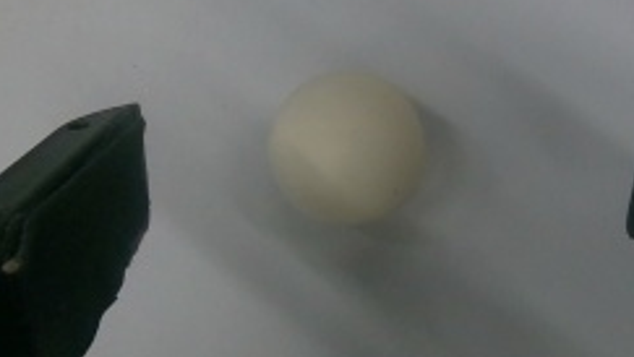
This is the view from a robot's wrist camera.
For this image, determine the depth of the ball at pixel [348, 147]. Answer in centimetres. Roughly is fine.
14
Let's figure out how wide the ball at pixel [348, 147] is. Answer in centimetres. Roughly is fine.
4
